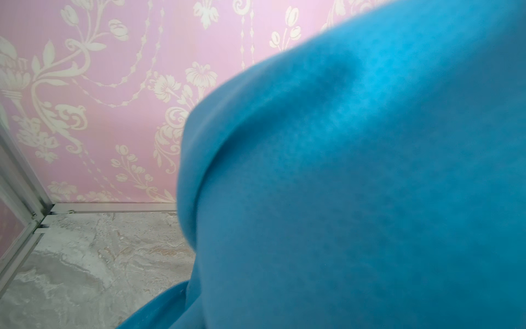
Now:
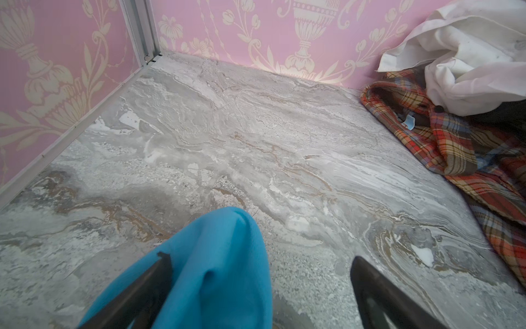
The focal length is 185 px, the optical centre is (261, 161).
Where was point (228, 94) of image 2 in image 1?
[119, 262]
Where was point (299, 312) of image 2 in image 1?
out of view
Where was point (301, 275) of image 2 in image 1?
out of view
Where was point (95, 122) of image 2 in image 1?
out of view
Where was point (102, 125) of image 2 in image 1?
out of view
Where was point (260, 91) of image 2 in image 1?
[153, 246]
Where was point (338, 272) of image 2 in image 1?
out of view
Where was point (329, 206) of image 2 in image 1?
out of view
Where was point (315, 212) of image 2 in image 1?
out of view
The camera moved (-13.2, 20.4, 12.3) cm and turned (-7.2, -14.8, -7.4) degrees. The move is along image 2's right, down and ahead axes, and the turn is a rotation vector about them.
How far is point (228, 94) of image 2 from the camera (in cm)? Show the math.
In image 1: (119, 262)
Lens distortion: small, but non-square pixels can throw off triangulation
Estimated depth ≈ 30.4 cm
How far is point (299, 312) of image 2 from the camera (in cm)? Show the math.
In image 1: out of view, so can't triangulate
Estimated depth ≈ 13.9 cm
